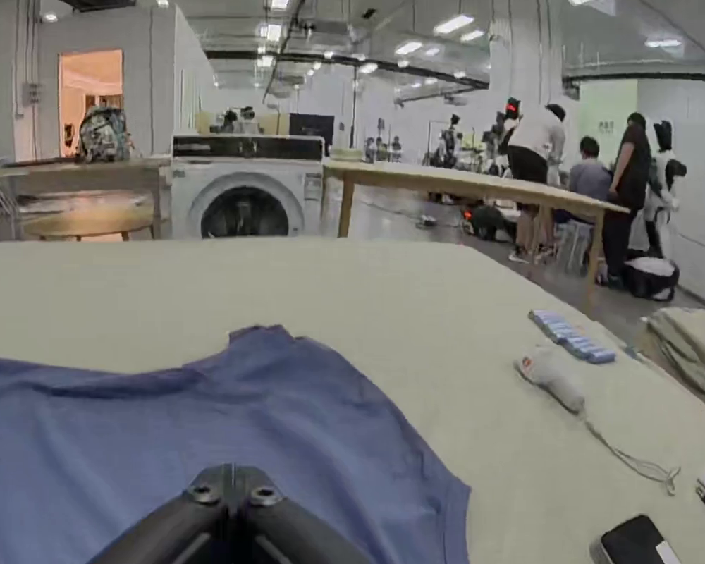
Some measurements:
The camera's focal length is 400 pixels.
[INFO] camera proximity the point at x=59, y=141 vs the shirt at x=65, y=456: The shirt at x=65, y=456
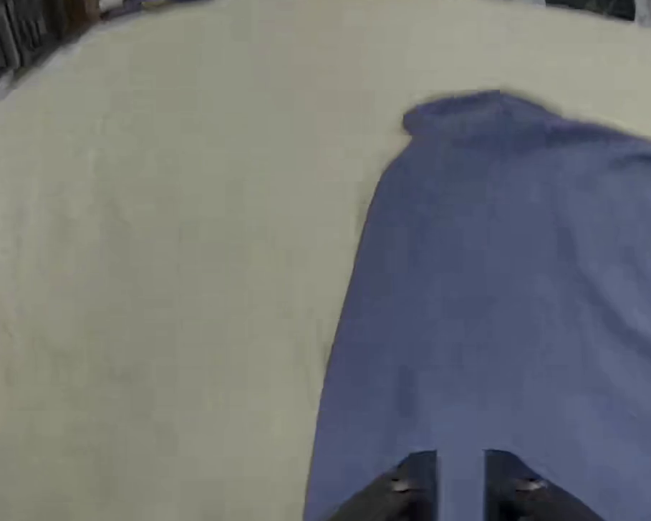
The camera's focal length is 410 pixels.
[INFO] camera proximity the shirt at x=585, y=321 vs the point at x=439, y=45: The shirt at x=585, y=321
